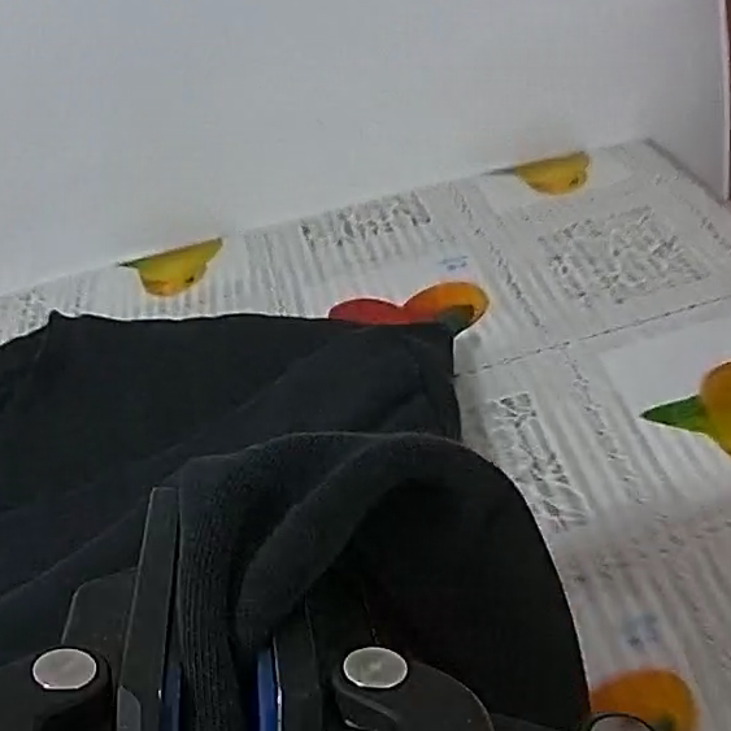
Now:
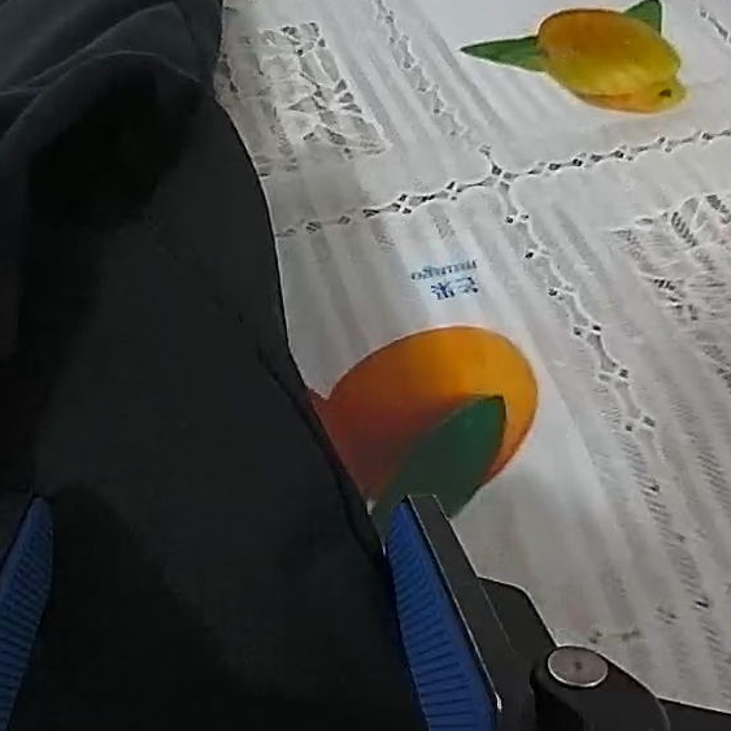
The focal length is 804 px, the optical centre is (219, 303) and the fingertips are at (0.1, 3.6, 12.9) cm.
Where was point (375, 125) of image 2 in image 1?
[580, 495]
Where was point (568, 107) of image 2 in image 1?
[722, 466]
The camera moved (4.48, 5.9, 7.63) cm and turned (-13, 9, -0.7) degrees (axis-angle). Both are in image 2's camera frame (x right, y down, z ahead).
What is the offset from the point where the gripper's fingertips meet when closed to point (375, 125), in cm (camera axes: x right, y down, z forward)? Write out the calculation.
Same point in image 1: (580, 495)
Lens distortion: too large to triangulate
Depth by eye ≈ 22.2 cm
Right of the camera ≈ 4.5 cm
Down from the camera ≈ -5.1 cm
From the fingertips = (right, down, depth) − fingertips = (4.5, -5.1, 22.2) − (0.1, 3.6, 12.9) = (4.4, -8.7, 9.3) cm
Between the fingers? no
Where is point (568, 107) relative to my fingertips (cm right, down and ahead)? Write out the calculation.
Same point in image 1: (722, 466)
Lens distortion: too large to triangulate
Depth by eye ≈ 21.5 cm
Right of the camera ≈ 10.2 cm
Down from the camera ≈ -5.8 cm
From the fingertips = (right, down, depth) − fingertips = (10.2, -5.8, 21.5) − (0.1, 3.6, 12.9) = (10.1, -9.4, 8.6) cm
Between the fingers? no
